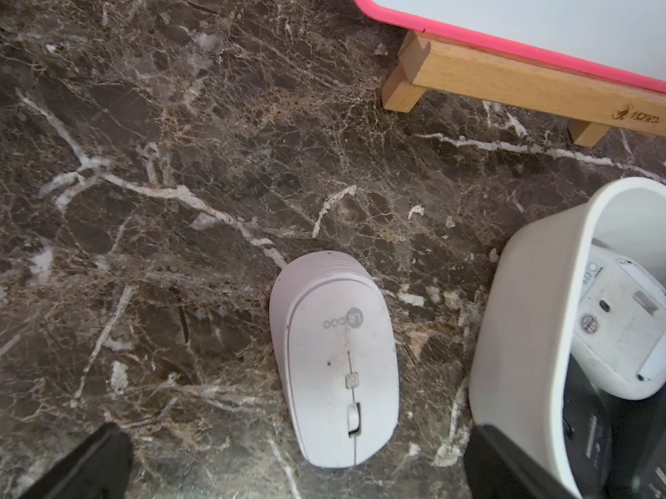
Check the wrist cam and decide if the hand goes up or down to aim at the wooden easel at (438, 63). up
Break down the path from the hand to the storage box at (636, 218) into its three gripper-frame parts. Use centimetres. Use signs: + is right and down and forward. 19.2, -0.8, 12.3
Check whether the wooden easel at (438, 63) lies right of the TCP. Return a boolean. True
So if I just push forward from here, do I pass within 1 cm of the white mouse at (332, 333)? Return a boolean. False
Determine the axial distance between the fingertips and the wooden easel at (438, 63). Use centimetres. 12.5
